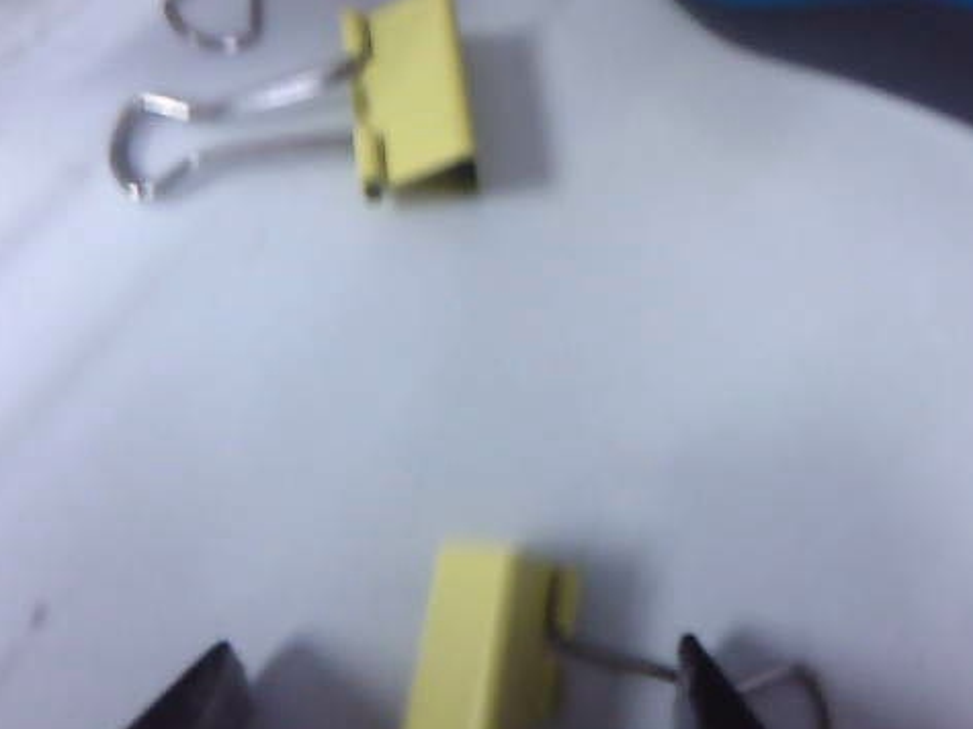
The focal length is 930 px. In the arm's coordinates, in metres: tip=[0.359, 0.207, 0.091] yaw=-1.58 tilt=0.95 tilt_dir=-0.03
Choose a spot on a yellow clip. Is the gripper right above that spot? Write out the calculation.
Yellow clip: at (478, 672)
Spot straight below the gripper: (467, 652)
Error right in the image ≈ 0.002 m
Error up in the image ≈ -0.002 m
Image right, in the arm's axes = (cos(yaw), sin(yaw)) = (cos(-1.58), sin(-1.58)) = (-0.009, -1.000)
Image up, in the arm's axes = (-sin(yaw), cos(yaw)) = (1.000, -0.009)
Move = error right × image right + error up × image up = 0.002 × (-0.009, -1.000) + (-0.002) × (1.000, -0.009) = (-0.002, -0.002) m
Target = tip + move = (0.359, 0.207) + (-0.002, -0.002) = (0.357, 0.205) m
Length of the move = √((-0.002)² + (-0.002)²) = 0.003 m
Lined up (within 0.02 m)? 0.003 < 0.02, so yes
